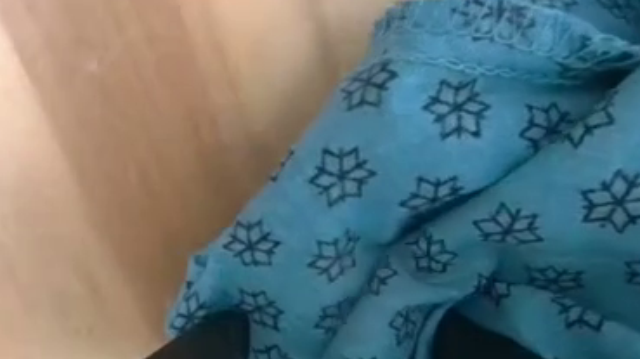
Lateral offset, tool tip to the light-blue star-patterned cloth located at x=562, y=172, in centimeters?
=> Right 3.1 centimeters
